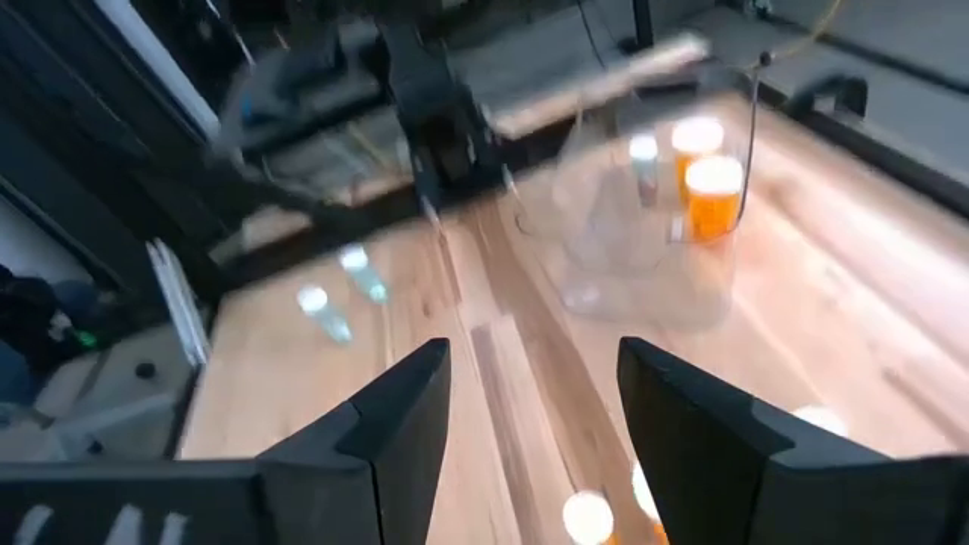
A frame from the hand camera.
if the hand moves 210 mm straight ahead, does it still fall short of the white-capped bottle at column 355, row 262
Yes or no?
yes
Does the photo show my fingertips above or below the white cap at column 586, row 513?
above
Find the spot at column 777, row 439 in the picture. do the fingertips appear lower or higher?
higher
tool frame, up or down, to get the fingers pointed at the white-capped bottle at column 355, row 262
down
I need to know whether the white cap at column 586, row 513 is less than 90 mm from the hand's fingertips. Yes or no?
no
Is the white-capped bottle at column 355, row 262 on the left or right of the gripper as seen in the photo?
left
